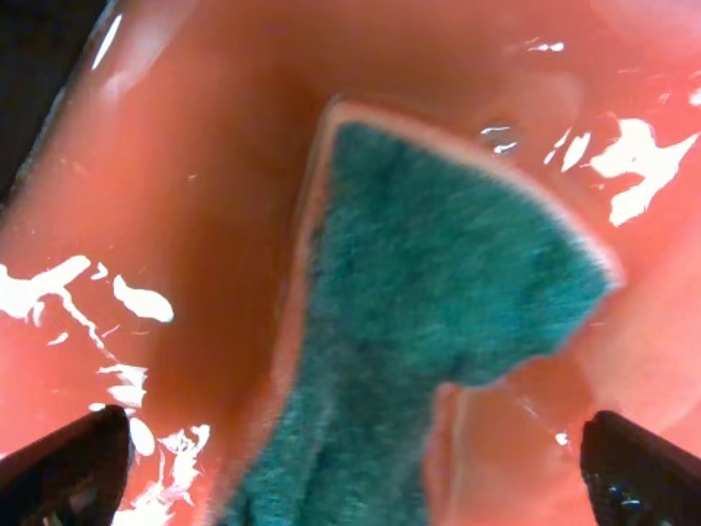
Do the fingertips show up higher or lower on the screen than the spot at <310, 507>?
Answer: higher
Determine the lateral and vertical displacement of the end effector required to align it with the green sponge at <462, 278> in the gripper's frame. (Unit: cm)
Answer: right 2.0 and up 3.1
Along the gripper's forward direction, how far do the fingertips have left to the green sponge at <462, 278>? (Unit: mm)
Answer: 7
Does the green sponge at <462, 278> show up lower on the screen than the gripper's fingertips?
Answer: no
